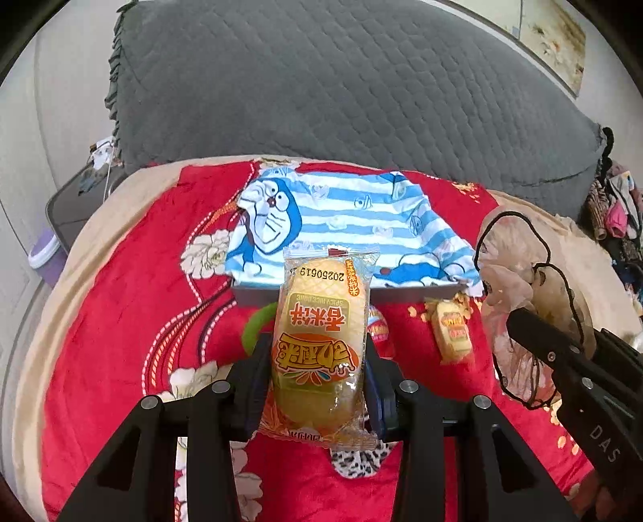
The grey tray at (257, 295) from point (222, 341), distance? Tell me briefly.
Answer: Around 2.7 inches.
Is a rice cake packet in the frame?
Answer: Yes.
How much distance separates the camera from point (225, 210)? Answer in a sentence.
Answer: I'd estimate 15.5 inches.
